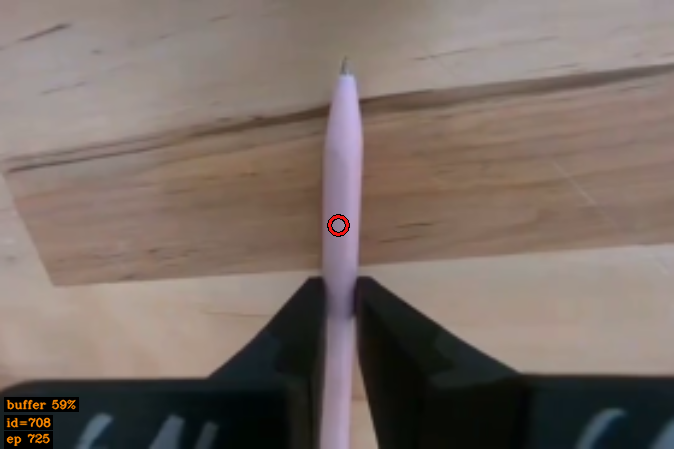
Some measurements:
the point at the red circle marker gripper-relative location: 0.2 cm to the left, 1.9 cm up, 0.1 cm forward
